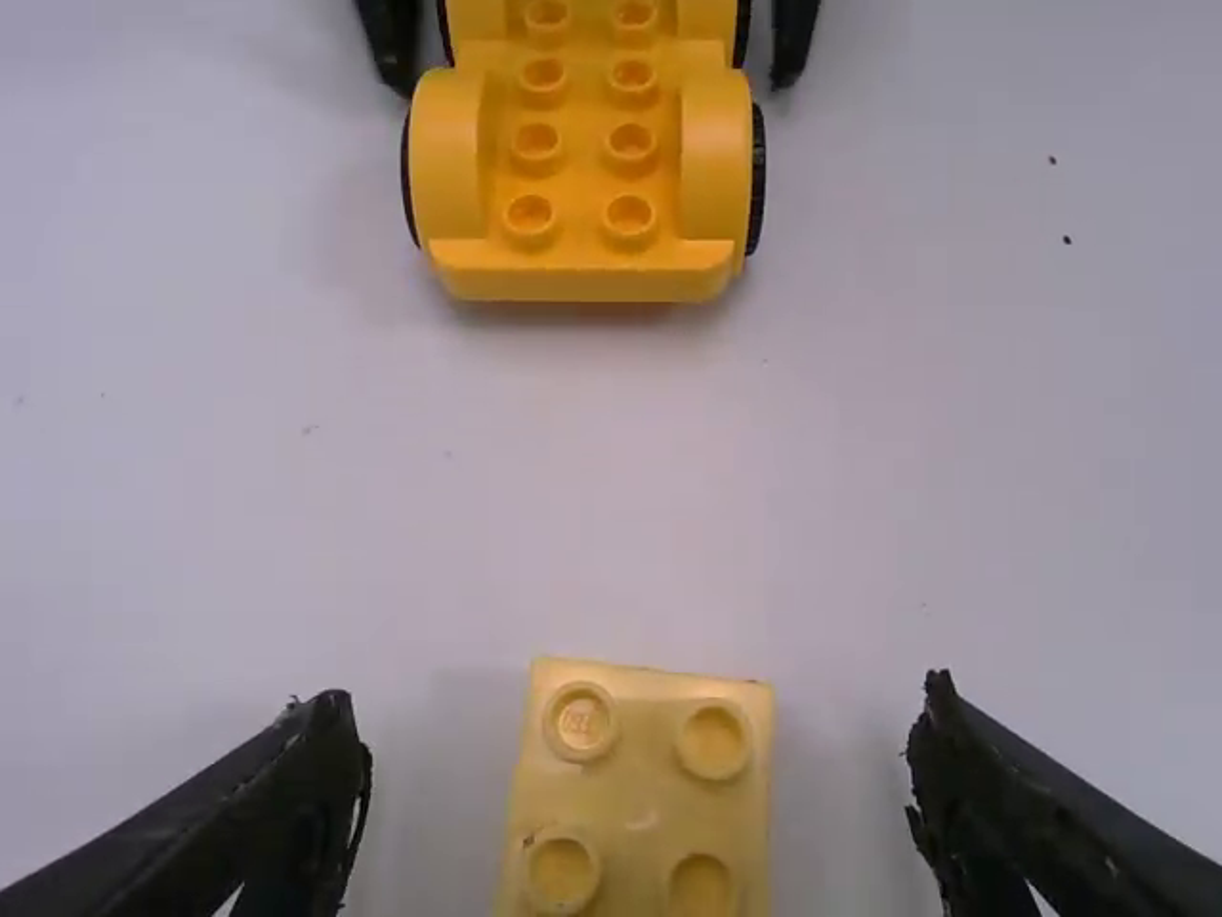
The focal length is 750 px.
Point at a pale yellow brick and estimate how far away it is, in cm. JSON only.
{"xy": [640, 812], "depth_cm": 8.9}
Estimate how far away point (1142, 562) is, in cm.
12.1
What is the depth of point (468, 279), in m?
0.124
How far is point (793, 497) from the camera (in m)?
0.126
